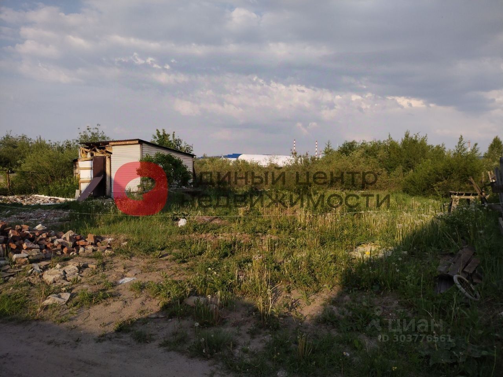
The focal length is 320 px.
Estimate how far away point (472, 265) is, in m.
4.19
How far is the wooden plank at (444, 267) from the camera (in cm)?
446.9
